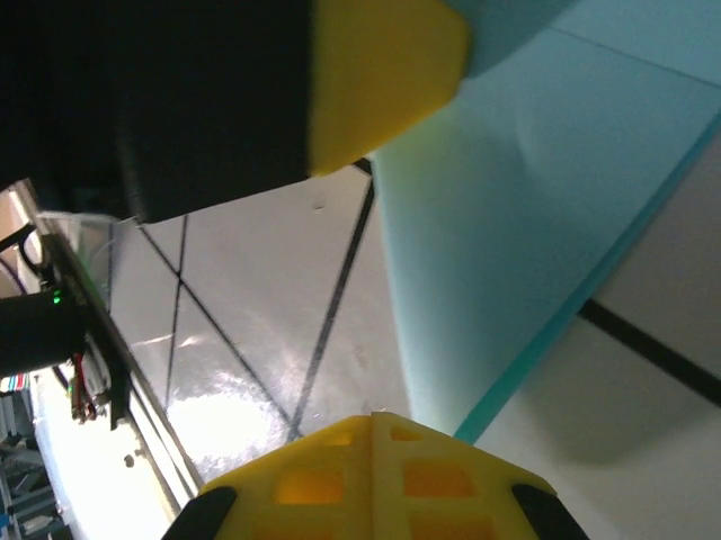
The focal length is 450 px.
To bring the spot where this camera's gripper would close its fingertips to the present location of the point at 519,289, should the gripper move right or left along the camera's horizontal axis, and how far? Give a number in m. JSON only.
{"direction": "right", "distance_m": 0.031}

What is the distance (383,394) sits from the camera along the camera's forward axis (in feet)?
0.414

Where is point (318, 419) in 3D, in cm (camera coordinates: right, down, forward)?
(-1.4, 4.9, 15.2)

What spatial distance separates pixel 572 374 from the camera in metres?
0.086

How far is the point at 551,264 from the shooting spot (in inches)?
3.39

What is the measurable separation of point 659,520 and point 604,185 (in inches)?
2.40

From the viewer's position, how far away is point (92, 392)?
36.0 cm

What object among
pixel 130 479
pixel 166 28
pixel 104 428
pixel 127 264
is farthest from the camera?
pixel 104 428

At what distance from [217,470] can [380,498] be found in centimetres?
19.3

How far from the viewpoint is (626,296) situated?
77 millimetres

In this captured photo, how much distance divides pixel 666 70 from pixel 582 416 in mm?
62

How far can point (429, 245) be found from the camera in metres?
0.106

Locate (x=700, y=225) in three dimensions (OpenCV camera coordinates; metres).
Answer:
(0.053, -0.008, 0.068)

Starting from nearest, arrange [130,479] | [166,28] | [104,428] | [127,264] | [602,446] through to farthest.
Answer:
[166,28] < [602,446] < [127,264] < [130,479] < [104,428]

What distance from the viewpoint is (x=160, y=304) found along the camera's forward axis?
0.800 feet

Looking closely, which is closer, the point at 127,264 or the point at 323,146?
the point at 323,146

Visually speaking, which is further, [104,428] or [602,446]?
[104,428]

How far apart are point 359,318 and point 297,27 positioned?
81 millimetres

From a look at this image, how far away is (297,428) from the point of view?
16.2 cm

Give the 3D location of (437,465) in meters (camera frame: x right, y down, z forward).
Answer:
(0.012, 0.030, 0.070)

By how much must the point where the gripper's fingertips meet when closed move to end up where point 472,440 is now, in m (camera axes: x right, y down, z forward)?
(0.025, 0.005, 0.012)

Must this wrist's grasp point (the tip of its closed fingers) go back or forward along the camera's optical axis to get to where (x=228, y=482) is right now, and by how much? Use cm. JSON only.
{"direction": "back", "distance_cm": 2.7}

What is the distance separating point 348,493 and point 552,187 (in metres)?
0.064

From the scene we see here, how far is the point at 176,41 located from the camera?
0.064 metres

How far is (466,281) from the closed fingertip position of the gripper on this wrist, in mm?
40

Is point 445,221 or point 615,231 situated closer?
point 615,231

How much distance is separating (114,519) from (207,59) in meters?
0.506
